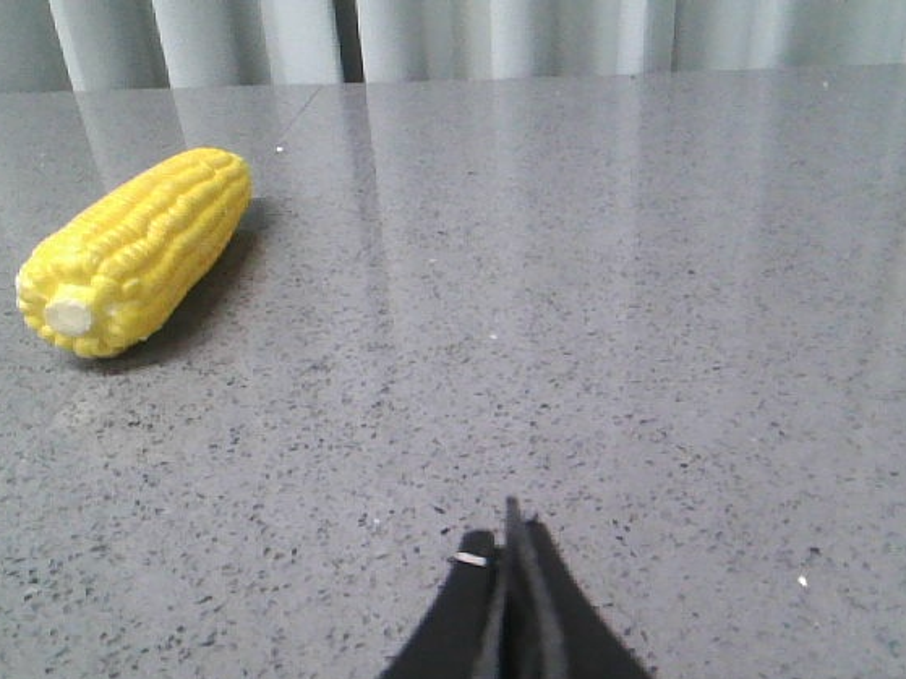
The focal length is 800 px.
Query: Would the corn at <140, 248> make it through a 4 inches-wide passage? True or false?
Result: True.
